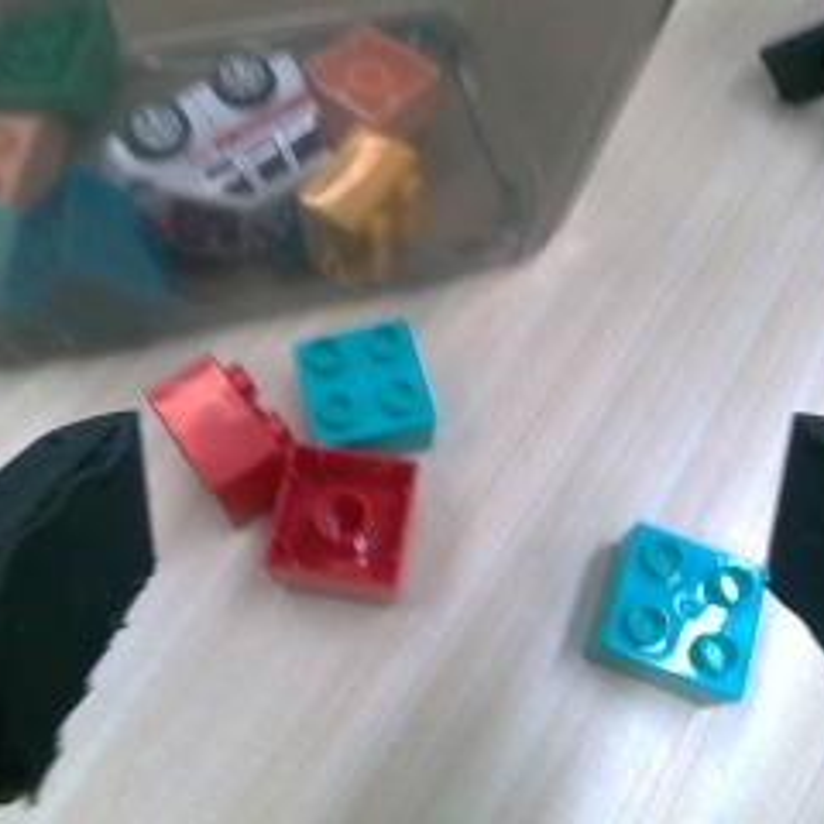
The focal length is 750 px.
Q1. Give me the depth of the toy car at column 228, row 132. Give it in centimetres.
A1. about 14.9 centimetres

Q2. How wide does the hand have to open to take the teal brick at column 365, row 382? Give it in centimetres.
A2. about 3.3 centimetres

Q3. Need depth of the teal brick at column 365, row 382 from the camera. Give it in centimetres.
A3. about 19.5 centimetres

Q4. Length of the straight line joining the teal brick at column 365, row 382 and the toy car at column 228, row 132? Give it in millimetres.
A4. about 72 millimetres

